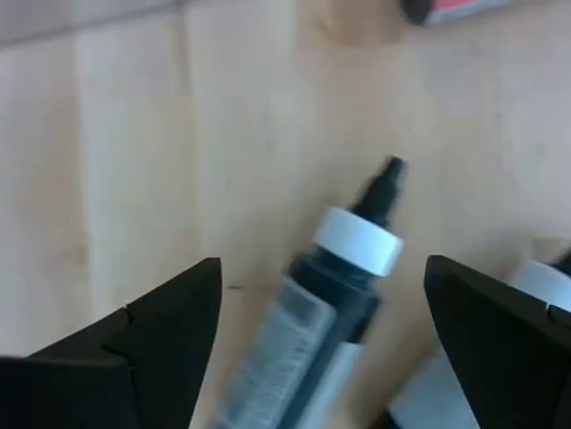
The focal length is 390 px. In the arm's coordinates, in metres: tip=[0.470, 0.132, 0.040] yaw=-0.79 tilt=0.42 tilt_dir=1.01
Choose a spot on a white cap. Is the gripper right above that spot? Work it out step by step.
White cap: at (358, 242)
Spot straight below the gripper: (334, 272)
Gap right in the picture ≈ 0.008 m
Gap up in the picture ≈ 0.009 m
Picture right, in the arm's axes = (cos(yaw), sin(yaw)) = (cos(-0.79), sin(-0.79)) = (0.704, -0.710)
Picture up, in the arm's axes = (-sin(yaw), cos(yaw)) = (0.710, 0.704)
Move = gap right * picture right + gap up * picture up = 0.008 * (0.704, -0.710) + 0.009 * (0.710, 0.704) = (0.012, 0.001) m
Target = tip + move = (0.470, 0.132) + (0.012, 0.001) = (0.482, 0.133) m
Length of the move = sqrt(0.012^2 + 0.001^2) = 0.012 m
Lined up (within 0.02 m)? 0.012 < 0.02, so yes
